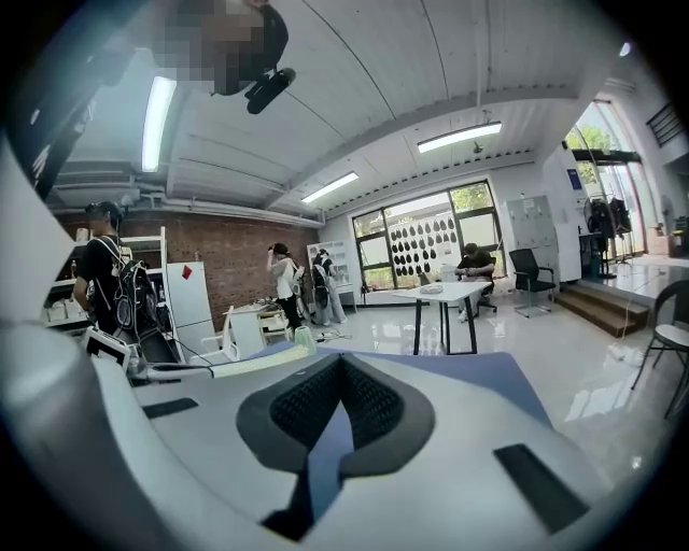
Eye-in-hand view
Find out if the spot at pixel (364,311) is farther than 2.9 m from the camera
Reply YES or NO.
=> YES
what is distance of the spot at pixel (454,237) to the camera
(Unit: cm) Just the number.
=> 355.7
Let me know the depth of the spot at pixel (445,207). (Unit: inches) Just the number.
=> 141.3
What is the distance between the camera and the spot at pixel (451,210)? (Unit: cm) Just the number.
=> 351.2
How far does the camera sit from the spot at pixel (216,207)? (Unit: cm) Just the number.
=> 248.3
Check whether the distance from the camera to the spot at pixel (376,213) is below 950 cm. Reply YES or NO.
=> YES
